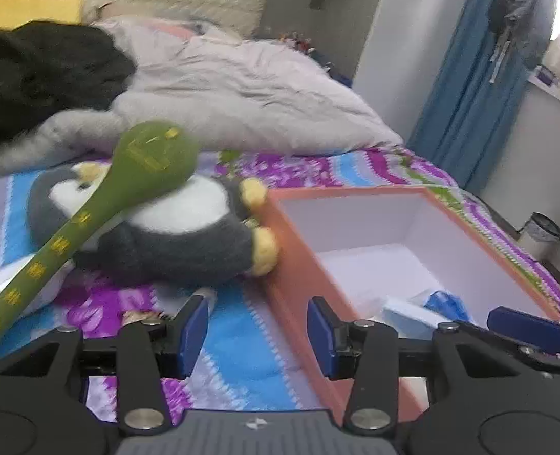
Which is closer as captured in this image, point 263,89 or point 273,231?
point 273,231

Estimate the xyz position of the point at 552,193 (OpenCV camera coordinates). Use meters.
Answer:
(1.670, -0.193, 1.902)

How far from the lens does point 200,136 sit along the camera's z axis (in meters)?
0.676

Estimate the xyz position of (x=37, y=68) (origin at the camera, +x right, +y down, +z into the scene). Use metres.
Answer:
(-0.416, -0.274, 0.524)

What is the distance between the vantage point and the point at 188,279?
16.64 inches

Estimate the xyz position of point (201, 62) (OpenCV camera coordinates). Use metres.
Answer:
(-0.224, -0.477, 1.023)

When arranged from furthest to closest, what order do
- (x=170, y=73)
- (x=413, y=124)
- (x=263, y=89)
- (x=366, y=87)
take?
(x=413, y=124) → (x=366, y=87) → (x=263, y=89) → (x=170, y=73)

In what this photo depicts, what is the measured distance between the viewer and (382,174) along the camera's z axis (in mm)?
901

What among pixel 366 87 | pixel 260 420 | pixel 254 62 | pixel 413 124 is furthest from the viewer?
pixel 413 124

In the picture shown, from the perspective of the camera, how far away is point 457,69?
2.166 metres

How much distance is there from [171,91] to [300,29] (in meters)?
1.616

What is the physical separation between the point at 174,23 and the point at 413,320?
1368 millimetres

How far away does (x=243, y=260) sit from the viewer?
0.428 meters

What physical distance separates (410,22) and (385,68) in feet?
1.062

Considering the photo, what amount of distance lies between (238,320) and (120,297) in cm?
14.4

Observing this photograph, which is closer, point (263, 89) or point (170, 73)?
point (170, 73)

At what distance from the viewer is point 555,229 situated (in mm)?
1819

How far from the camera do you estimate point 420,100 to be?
2.348m

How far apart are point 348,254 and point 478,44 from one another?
7.061 feet

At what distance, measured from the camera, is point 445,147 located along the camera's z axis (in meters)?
2.344

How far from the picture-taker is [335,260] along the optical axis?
23.27 inches

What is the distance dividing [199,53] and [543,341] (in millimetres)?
1123

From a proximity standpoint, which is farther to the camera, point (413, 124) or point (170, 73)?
point (413, 124)
